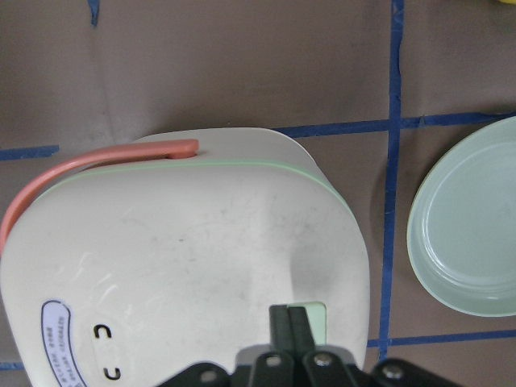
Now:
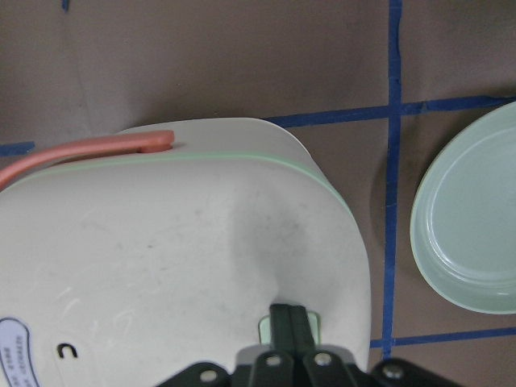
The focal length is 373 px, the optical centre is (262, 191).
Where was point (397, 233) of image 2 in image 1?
[395, 238]
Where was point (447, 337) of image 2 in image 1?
[440, 339]
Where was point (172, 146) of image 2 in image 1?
[196, 153]
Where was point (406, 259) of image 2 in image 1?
[403, 263]
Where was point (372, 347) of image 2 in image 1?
[369, 346]
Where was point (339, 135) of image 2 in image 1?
[342, 146]
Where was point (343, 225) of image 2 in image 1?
[348, 226]
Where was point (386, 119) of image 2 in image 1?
[386, 132]
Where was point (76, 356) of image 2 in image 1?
[110, 336]
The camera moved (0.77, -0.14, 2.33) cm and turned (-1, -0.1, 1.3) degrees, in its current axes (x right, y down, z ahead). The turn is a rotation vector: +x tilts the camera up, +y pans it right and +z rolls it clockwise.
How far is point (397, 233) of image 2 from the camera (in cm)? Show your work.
Match in image 1: (395, 238)
Lens distortion: small
Without the rotation = (395, 238) rotated by (1, 0.1, -1.3) degrees = (396, 228)
Shift in y = 228 - 233 = -5 px, too small to triangulate
Depth ~ 34.5 cm
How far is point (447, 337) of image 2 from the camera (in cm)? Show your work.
Match in image 1: (440, 339)
Lens distortion: small
Without the rotation = (440, 339) rotated by (1, 0.1, -1.3) degrees = (443, 328)
Shift in y = 328 - 337 = -9 px, too small to triangulate
Depth ~ 38.7 cm
